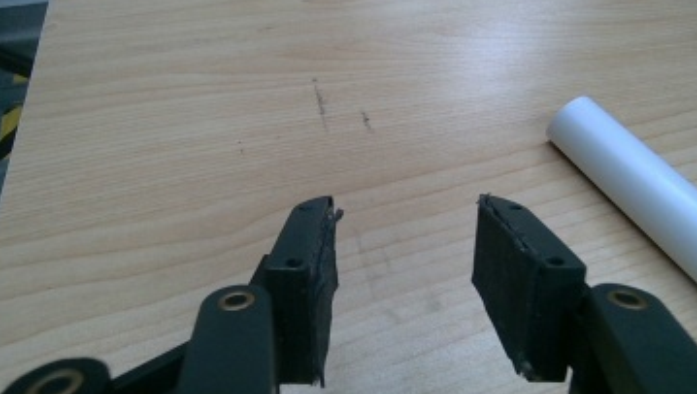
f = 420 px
[request] Need the closer of pixel column 142, row 325 and pixel column 208, row 200 to the camera.
[reply] pixel column 142, row 325
[request] Guess how far the toothbrush handle @ column 668, row 214 is from the lens. [cm] Digits only.
[reply] 16.2
[request] Find the real distance, not the image one, between the toothbrush handle @ column 668, row 214 and pixel column 142, row 325. [cm] Digits only.
[reply] 20.7
[request] Is pixel column 125, row 2 more remote from the camera than pixel column 639, row 195?
[reply] yes
[request] I'd like the distance from the camera to pixel column 525, row 142. [cm] Digits only.
[reply] 20.8
[request] What is the true 3D distance from pixel column 639, row 195 to pixel column 525, row 142? [cm] Digits only.
[reply] 5.7
